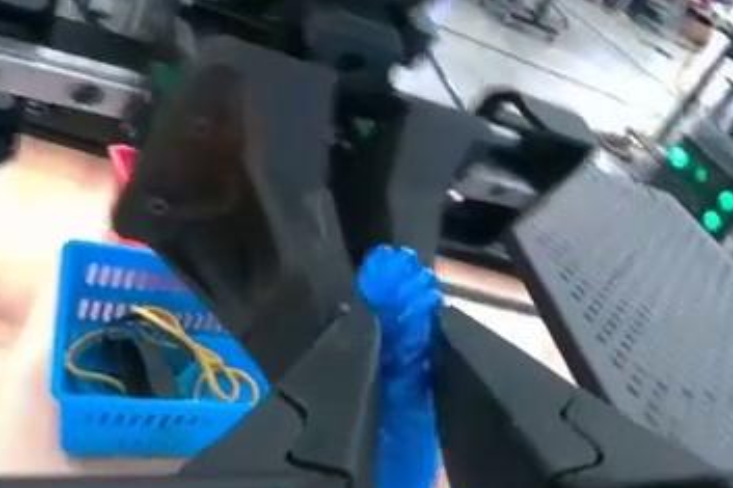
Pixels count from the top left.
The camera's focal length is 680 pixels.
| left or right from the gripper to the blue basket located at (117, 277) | Left |
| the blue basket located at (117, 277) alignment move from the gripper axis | Left: 14.7 cm, down: 11.2 cm |
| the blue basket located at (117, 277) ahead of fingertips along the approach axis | 26.1 cm |
